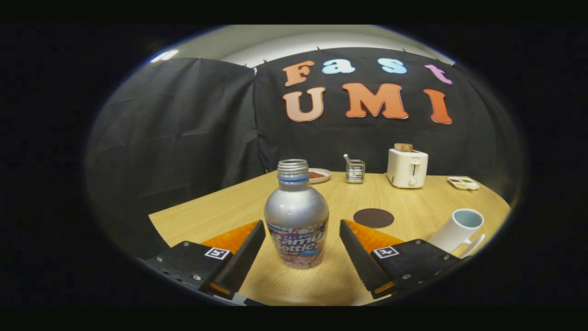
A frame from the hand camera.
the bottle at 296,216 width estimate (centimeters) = 7.0
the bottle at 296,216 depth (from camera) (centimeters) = 14.2
